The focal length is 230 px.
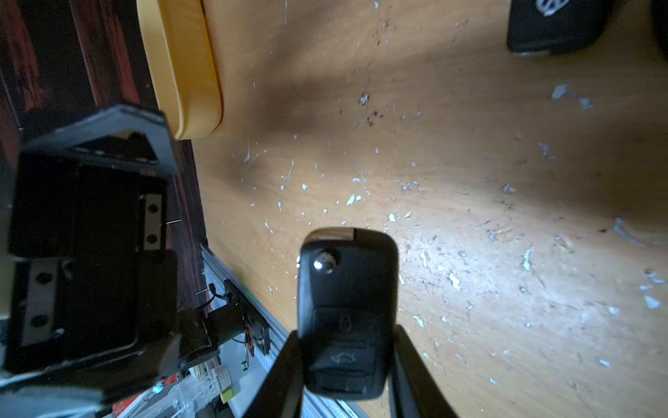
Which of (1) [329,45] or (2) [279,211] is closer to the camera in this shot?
(1) [329,45]

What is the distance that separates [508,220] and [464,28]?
0.338ft

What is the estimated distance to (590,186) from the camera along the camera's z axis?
4.17 inches

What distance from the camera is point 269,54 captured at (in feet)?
0.88

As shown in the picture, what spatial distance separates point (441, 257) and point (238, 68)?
34.4 cm

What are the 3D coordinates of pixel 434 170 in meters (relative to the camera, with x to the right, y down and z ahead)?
(0.065, -0.023, 0.157)

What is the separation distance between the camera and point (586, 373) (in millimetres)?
120

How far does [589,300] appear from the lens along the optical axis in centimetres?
11.3

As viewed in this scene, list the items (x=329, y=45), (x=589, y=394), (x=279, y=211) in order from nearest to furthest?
1. (x=589, y=394)
2. (x=329, y=45)
3. (x=279, y=211)

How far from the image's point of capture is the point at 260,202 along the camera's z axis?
1.184 ft

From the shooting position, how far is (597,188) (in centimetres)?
10.5

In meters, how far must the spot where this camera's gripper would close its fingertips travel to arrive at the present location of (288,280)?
0.26

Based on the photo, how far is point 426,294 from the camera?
0.18 metres

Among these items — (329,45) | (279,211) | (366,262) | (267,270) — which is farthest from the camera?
(267,270)

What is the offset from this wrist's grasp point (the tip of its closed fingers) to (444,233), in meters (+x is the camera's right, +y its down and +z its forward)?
(0.072, -0.034, 0.065)

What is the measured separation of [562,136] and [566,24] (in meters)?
0.04

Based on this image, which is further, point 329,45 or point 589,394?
point 329,45

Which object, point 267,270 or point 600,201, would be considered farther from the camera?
point 267,270

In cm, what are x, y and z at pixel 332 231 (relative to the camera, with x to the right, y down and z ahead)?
(-0.2, 0.7, 7.6)

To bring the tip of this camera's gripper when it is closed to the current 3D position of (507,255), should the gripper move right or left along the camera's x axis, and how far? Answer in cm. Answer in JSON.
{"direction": "right", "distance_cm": 9.7}

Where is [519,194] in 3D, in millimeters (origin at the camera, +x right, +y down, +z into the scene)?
(98, -6, 126)

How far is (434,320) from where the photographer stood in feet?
0.59

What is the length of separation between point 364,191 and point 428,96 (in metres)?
0.08

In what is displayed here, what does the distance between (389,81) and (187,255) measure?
743 millimetres

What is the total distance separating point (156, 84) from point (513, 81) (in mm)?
562

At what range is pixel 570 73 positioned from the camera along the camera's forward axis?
104 mm

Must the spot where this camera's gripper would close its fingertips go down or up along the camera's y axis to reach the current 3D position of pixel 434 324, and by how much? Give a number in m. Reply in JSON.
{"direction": "down", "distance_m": 0.033}
